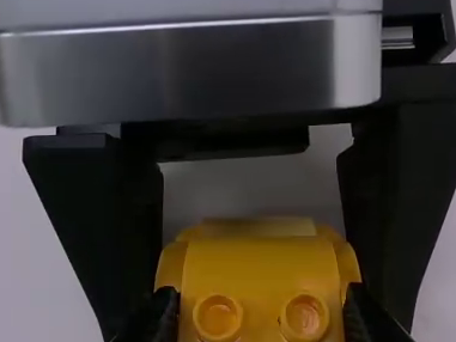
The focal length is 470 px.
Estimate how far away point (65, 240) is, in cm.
10.7
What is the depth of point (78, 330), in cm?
14.5
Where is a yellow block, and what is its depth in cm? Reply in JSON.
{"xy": [261, 284], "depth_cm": 9.1}
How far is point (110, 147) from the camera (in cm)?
10.4
